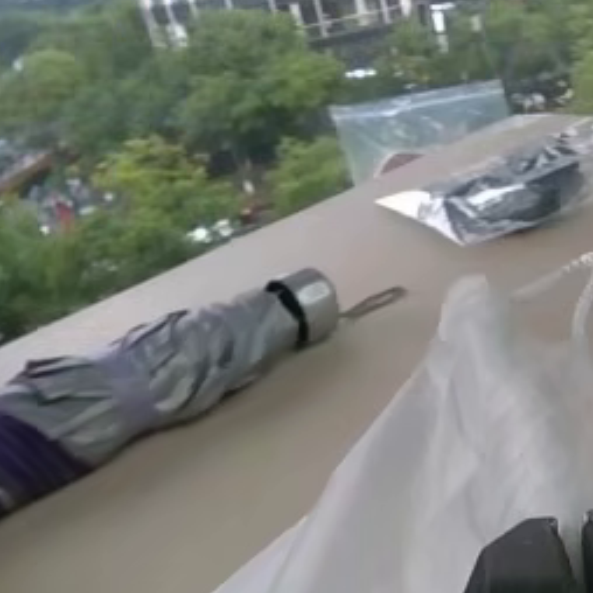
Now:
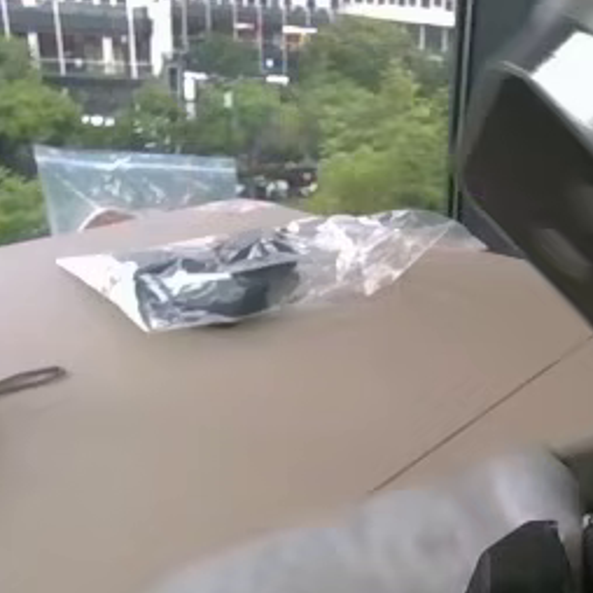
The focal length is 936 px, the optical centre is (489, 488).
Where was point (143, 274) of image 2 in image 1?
[451, 197]
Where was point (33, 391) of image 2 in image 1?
[383, 309]
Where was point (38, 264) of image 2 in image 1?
[361, 207]
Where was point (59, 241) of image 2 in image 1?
[367, 187]
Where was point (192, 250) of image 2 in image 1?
[487, 169]
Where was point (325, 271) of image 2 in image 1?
out of view
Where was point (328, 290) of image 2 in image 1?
out of view
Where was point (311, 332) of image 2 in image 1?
out of view
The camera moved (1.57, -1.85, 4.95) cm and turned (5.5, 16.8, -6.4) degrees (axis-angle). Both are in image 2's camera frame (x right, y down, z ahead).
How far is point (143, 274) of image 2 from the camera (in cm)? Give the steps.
In image 1: (451, 197)
Lens distortion: small
With the camera's turn undone = (451, 197) rotated by (-5.5, -16.8, 6.4) degrees = (199, 263)
Parallax in x = 199 - 143 = 56 px
Pixels from centre = 199 - 489 = -290 px
Depth = (focal length * move right - pixels from centre * move ahead) / parallax = (936 * 1.57 - (-290) * 4.95) / 56 = (1469.52 - (-1435.5)) / 56 = 2905.02 / 56 = 51.9 cm
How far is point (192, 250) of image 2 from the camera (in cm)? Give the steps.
In image 1: (487, 169)
Lens distortion: small
With the camera's turn undone = (487, 169) rotated by (-5.5, -16.8, 6.4) degrees = (241, 243)
Parallax in x = 241 - 192 = 49 px
Pixels from centre = 241 - 489 = -248 px
Depth = (focal length * move right - pixels from centre * move ahead) / parallax = (936 * 1.57 - (-248) * 4.95) / 49 = (1469.52 - (-1227.6)) / 49 = 2697.12 / 49 = 55.0 cm
